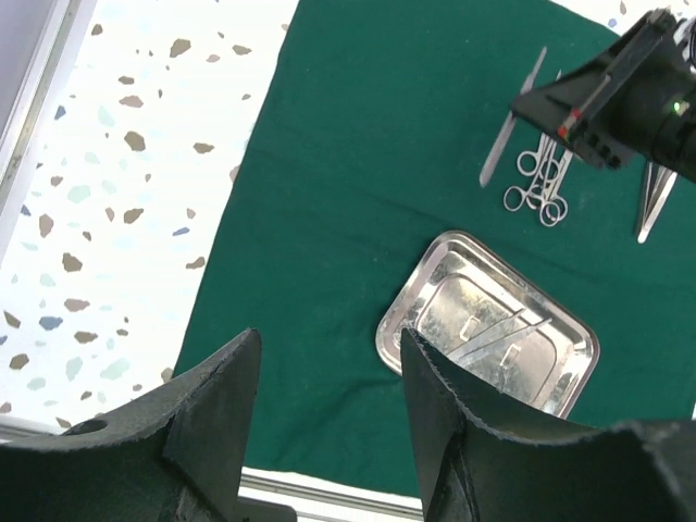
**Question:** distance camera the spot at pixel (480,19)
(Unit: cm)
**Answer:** 48.0 centimeters

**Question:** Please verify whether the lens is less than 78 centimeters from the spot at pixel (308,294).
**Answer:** Yes

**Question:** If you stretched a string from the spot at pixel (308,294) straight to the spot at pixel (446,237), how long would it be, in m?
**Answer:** 0.160 meters

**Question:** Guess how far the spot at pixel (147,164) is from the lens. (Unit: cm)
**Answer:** 40.0 centimeters

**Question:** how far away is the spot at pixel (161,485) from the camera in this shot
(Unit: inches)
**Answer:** 2.7 inches

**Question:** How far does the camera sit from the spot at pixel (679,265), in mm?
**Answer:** 532 millimeters

